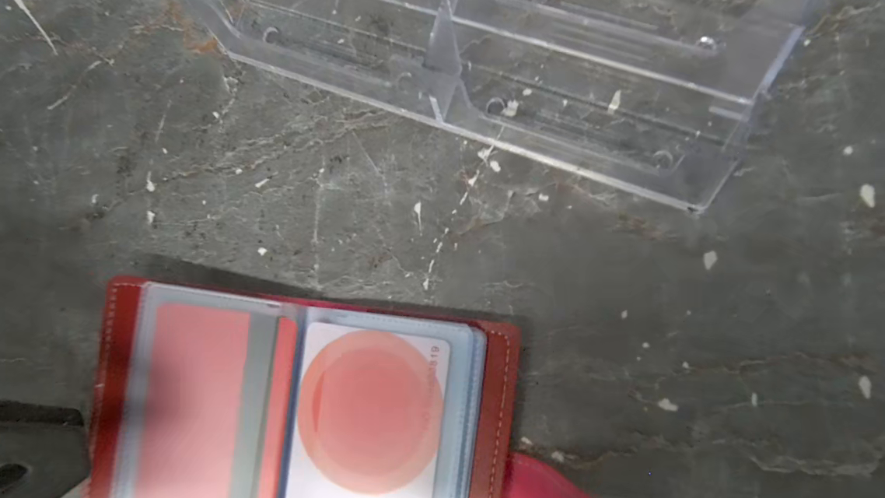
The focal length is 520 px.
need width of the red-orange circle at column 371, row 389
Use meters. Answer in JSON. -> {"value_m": 0.054}
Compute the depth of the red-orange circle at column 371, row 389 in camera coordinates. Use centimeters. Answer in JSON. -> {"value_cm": 18.7}
